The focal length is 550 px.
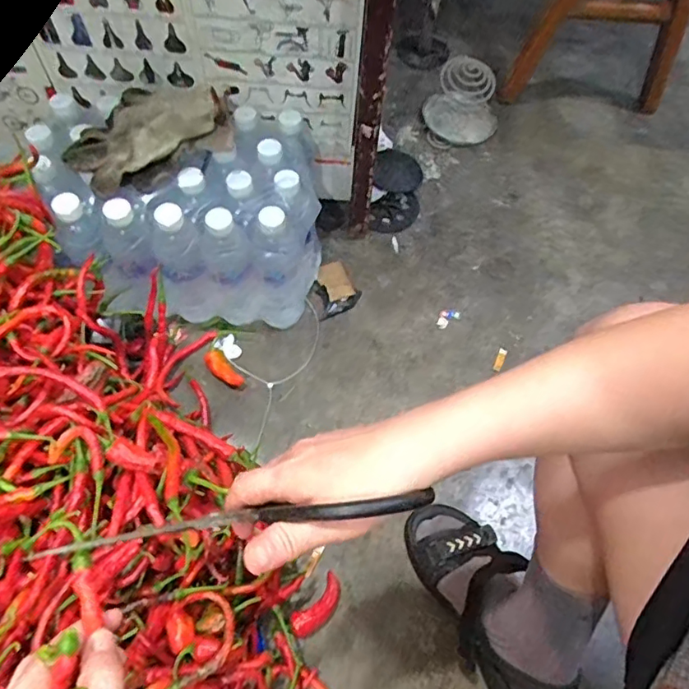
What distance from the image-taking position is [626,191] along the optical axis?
1038 millimetres

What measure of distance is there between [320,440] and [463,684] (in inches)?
18.24

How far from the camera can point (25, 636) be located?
19.44 inches

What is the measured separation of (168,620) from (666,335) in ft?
1.59

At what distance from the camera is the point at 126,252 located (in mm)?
704

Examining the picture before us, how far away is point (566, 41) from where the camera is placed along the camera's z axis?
3.696ft

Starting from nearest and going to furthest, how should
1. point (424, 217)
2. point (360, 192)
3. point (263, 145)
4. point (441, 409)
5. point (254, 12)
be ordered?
point (441, 409) < point (254, 12) < point (263, 145) < point (360, 192) < point (424, 217)

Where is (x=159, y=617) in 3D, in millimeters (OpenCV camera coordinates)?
(-174, 256, 517)

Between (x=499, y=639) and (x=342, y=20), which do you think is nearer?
(x=499, y=639)

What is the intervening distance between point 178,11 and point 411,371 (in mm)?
548

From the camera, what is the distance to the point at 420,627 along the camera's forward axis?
0.66 meters

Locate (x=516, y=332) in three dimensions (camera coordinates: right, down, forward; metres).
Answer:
(0.268, -0.019, 0.855)

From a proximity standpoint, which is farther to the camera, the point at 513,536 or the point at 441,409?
the point at 513,536

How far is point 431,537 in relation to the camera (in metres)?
0.65

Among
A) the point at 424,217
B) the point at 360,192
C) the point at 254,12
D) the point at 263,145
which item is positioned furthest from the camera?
the point at 424,217

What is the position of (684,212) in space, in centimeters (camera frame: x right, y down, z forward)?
(63.5, -24.6, 102.6)

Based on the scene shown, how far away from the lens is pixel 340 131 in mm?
777

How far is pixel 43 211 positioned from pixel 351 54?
1.347ft

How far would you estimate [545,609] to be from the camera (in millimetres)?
514

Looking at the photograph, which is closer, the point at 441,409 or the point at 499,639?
the point at 441,409

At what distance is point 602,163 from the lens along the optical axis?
3.439ft

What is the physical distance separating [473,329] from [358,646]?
18.56 inches

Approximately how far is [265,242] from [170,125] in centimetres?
17.0
